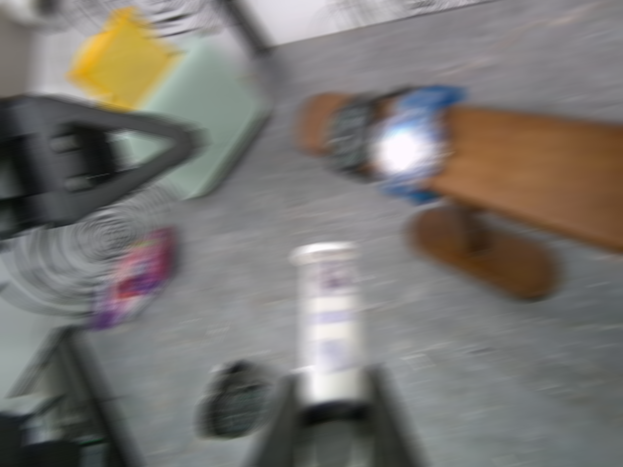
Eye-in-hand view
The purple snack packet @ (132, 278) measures 7.2 cm across.
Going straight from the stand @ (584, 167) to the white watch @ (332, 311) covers 12.0 cm.
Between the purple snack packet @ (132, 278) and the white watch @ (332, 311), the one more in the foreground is the white watch.
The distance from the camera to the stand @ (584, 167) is 12.4 cm.
